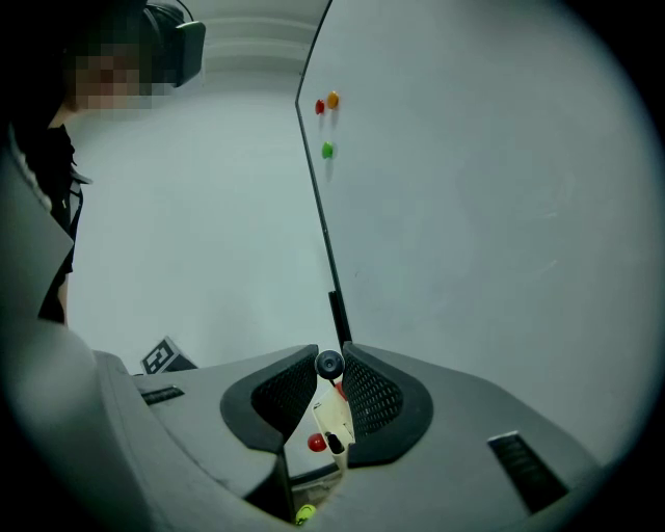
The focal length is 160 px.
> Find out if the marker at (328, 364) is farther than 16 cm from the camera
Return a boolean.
false
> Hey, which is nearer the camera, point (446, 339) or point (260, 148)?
point (446, 339)
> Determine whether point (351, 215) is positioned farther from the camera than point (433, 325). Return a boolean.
true
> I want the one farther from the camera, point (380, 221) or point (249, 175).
point (249, 175)
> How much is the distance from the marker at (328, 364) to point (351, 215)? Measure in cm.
17.1 cm
